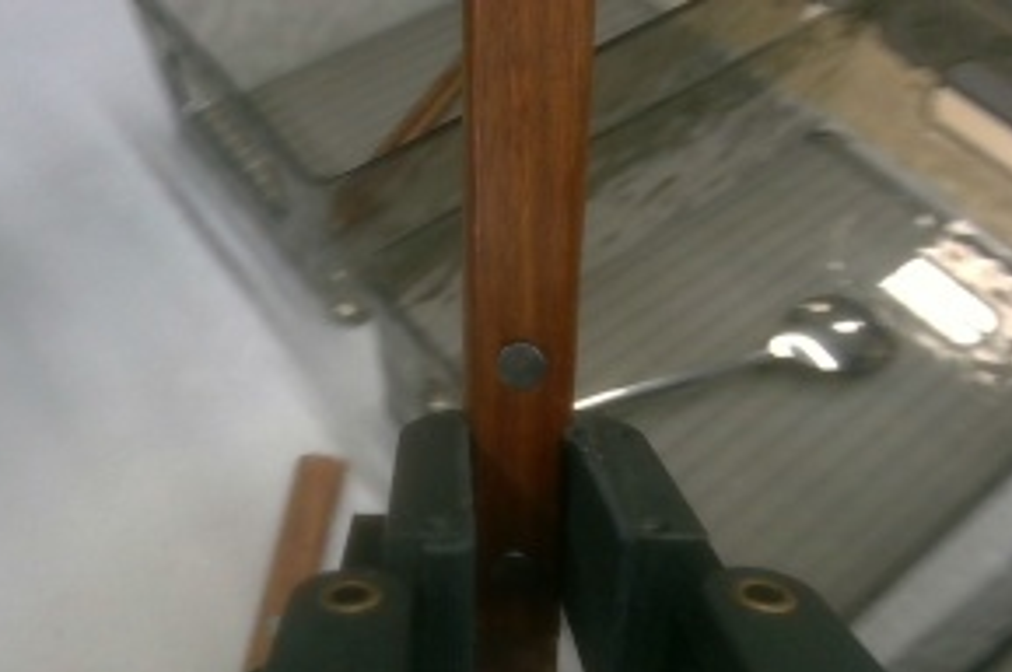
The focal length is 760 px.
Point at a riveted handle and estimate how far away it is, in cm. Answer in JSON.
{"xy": [520, 264], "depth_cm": 8.2}
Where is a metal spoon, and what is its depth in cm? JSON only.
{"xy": [831, 334], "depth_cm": 29.8}
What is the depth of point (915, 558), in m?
0.26
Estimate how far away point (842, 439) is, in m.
0.28
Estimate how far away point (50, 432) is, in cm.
27.7
